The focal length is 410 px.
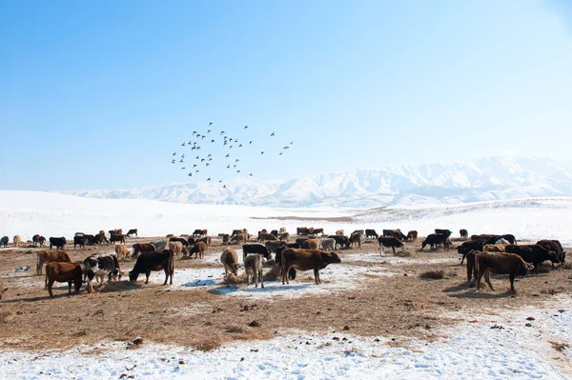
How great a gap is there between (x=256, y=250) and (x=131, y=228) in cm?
4248

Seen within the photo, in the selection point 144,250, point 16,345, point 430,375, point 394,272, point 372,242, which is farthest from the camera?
point 372,242

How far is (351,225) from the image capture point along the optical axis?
71562mm

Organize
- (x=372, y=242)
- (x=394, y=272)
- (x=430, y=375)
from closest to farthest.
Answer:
1. (x=430, y=375)
2. (x=394, y=272)
3. (x=372, y=242)

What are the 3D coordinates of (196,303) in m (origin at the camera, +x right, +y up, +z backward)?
(-3.11, -3.95, -14.28)

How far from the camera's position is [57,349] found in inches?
372

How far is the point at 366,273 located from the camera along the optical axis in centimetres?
2053

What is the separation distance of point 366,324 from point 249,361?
3907 millimetres

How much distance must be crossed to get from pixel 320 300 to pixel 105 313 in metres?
7.05

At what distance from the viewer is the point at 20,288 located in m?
18.0

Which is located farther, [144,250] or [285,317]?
[144,250]

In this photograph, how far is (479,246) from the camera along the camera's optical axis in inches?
1019

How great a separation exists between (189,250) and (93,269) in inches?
485

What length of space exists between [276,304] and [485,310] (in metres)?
6.58

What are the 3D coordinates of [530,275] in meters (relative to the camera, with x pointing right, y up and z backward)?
(11.40, -4.00, -19.11)

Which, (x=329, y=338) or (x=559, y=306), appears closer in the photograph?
(x=329, y=338)

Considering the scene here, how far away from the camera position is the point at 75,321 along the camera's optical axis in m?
12.0

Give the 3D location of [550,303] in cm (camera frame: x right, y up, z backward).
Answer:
(853, -366, -1322)

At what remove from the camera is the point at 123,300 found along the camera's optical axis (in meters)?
14.8

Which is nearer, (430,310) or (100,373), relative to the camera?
(100,373)

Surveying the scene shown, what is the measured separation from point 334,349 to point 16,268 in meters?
22.8

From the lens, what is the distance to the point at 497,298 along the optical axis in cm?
1404

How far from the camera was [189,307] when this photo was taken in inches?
539
